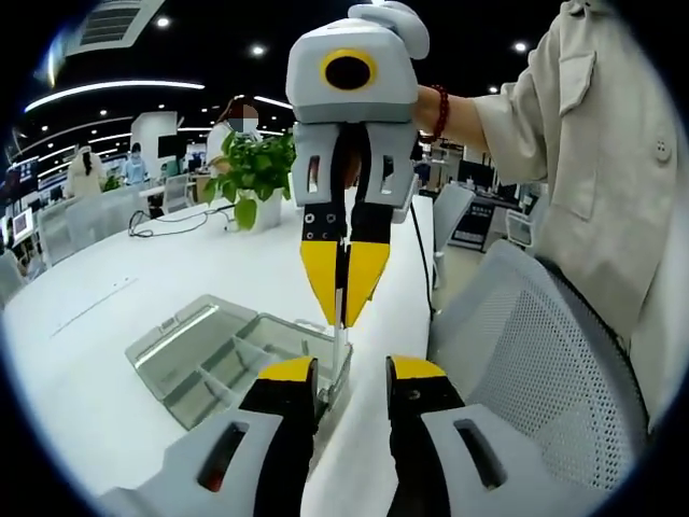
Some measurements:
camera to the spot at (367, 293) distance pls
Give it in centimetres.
11.4 centimetres
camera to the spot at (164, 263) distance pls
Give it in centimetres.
41.7 centimetres
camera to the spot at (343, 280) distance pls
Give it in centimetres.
12.2 centimetres
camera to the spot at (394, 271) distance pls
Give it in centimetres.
46.9 centimetres
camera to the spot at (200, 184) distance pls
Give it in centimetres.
321.3 centimetres
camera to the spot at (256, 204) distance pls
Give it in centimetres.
60.6 centimetres
